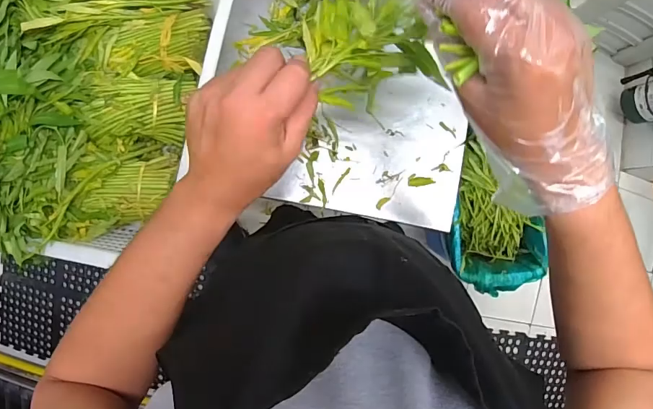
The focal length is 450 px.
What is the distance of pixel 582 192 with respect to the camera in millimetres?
255

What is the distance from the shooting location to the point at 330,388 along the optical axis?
245 mm

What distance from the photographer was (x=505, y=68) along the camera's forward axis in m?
0.21

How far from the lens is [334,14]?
0.38 m

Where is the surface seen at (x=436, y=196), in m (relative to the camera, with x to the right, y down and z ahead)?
(0.163, -0.014, 0.645)

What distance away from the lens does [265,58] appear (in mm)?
327

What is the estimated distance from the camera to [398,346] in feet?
0.93

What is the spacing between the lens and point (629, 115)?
1.41m

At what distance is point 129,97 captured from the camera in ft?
1.78

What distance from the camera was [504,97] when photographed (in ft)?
0.76
